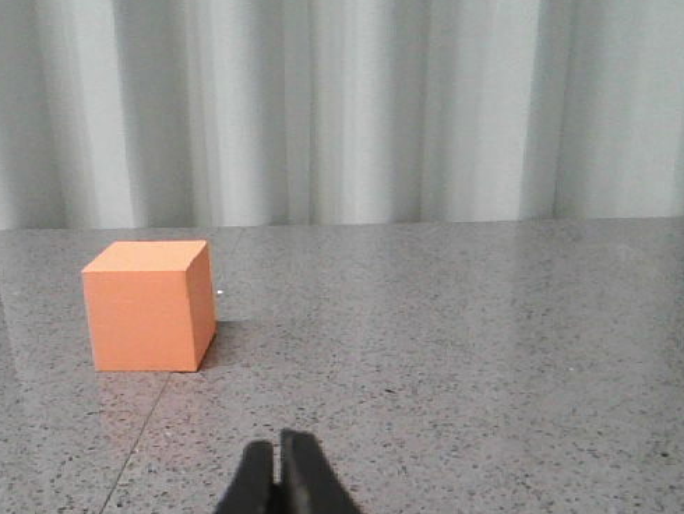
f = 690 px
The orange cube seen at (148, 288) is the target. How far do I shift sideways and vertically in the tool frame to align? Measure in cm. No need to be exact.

7 centimetres left, then 6 centimetres down

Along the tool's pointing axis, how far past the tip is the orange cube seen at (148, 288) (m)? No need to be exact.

0.26 metres

